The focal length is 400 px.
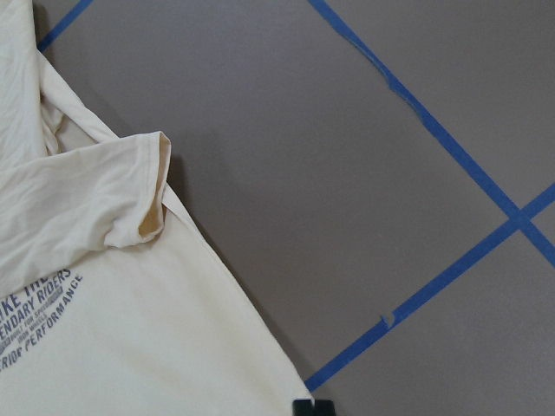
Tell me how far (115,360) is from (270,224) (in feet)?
0.533

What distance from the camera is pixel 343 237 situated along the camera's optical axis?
326 millimetres

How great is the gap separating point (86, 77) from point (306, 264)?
270 mm

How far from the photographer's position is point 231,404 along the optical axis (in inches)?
11.21

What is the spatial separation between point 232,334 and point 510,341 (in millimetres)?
206

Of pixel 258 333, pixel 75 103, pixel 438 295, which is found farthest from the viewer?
pixel 75 103

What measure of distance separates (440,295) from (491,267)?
43mm

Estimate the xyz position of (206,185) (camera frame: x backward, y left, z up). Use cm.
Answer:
(-35.0, 6.3, 1.8)

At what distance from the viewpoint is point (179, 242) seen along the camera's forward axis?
316mm

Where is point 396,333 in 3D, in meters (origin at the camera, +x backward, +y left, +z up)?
(-0.314, -0.092, -0.099)

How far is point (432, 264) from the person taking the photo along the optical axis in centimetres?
31.2

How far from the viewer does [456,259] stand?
308mm

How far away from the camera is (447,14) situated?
0.317 metres

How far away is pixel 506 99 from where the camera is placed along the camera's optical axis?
30.6cm

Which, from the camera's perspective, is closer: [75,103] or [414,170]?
[414,170]

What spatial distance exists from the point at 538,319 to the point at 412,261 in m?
0.097

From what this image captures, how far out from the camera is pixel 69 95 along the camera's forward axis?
14.56 inches

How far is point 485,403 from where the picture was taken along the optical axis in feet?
0.978

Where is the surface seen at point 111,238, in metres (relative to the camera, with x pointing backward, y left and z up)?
(-0.325, 0.135, -0.026)

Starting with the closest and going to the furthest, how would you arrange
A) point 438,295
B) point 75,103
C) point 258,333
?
1. point 258,333
2. point 438,295
3. point 75,103

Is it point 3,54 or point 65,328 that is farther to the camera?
point 3,54

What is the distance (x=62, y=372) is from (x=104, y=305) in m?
0.066
